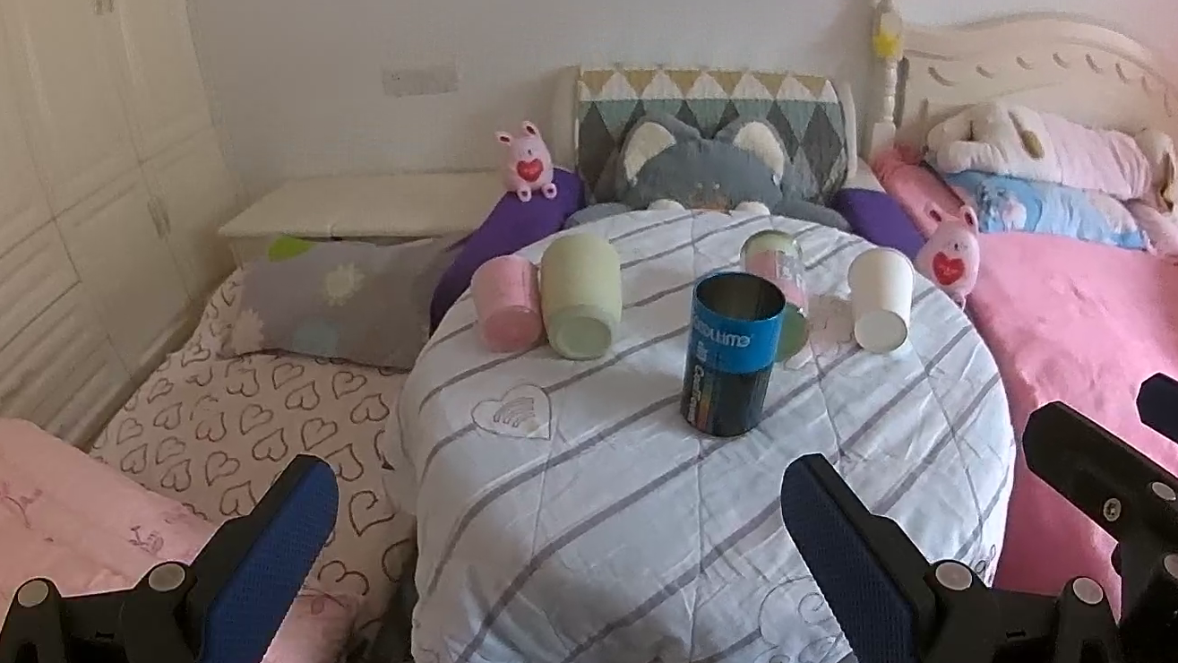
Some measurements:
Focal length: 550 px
Please tell me the depth of the blue cup @ (735, 409) as seen from the camera. Measure in m.
Answer:
I'd say 0.378 metres.
How wide is the pale green cup @ (580, 272), so I know how far to open the claw? Measure in m.
Answer:
Somewhere near 0.070 metres.
Length of the pink cup @ (505, 284)? Measure in m.
Answer:
That's around 0.089 metres.
Exceeds 0.028 metres in width: the pink cup @ (505, 284)? Write 1 for yes and 0 for no.
Answer:
1
Measure the blue cup @ (735, 409) for me, longest side. Measure in m.
Answer:
Roughly 0.121 metres.
Which of the diamond-patterned cushion or the pink cup @ (505, 284) is the shorter distance from the camera?
Answer:
The closer one is the pink cup.
